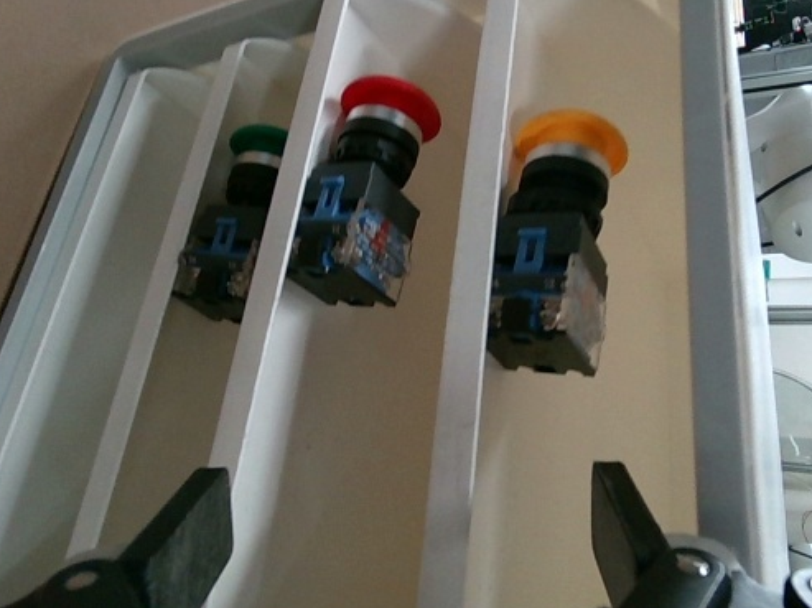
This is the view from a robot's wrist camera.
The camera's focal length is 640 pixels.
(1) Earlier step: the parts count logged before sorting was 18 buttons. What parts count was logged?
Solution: The logged parts count was 18 buttons.
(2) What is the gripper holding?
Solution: The gripper isn't holding anything.
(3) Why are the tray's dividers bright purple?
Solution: The dividers are not purple; they are white or light grey.
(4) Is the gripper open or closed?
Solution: It is open.
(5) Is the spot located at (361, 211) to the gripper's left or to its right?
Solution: left
